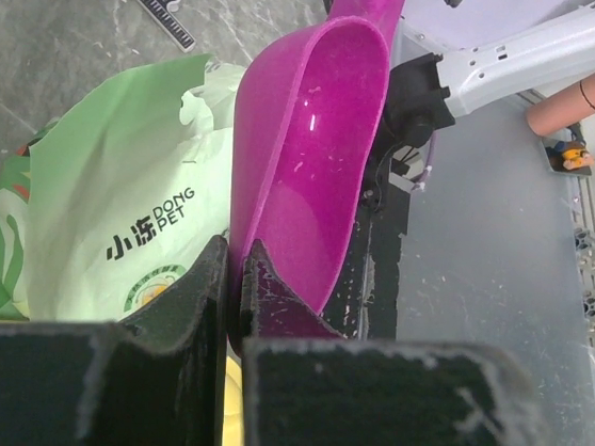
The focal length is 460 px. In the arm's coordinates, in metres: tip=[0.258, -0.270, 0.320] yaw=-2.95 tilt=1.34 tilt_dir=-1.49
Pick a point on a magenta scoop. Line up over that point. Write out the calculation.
Magenta scoop: at (312, 88)
Where the gripper would land: (101, 344)
Offset right in the picture ≈ 0.024 m
Offset up in the picture ≈ 0.066 m
Picture right, in the arm's axes = (cos(yaw), sin(yaw)) = (cos(-2.95), sin(-2.95)) = (-0.982, -0.190)
Picture up, in the arm's axes = (-sin(yaw), cos(yaw)) = (0.190, -0.982)
Move = offset right × picture right + offset up × picture up = 0.024 × (-0.982, -0.190) + 0.066 × (0.190, -0.982) = (-0.011, -0.069) m
Goal = tip + move = (0.258, -0.270) + (-0.011, -0.069) = (0.247, -0.339) m
Distance to move = √((-0.011)² + (-0.069)²) = 0.070 m
Lined up before the move (within 0.02 m)? 0.070 ≥ 0.02, so no
